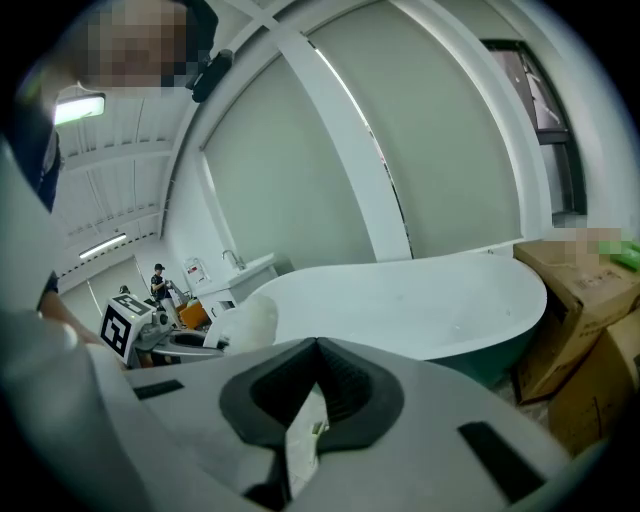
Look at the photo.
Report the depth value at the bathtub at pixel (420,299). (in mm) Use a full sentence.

Along the camera's viewing axis, the bathtub at pixel (420,299) is 732 mm out.

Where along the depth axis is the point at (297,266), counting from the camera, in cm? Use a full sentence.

The point at (297,266) has a depth from the camera of 134.5 cm.

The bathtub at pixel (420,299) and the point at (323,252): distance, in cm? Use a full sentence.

The direct distance between the bathtub at pixel (420,299) and the point at (323,252) works out to 74.2 cm.

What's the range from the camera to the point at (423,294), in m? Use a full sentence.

The point at (423,294) lies at roughly 0.721 m from the camera.

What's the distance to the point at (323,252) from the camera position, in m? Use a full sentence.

The point at (323,252) appears at a camera distance of 1.176 m.

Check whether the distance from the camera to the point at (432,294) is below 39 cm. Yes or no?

No.

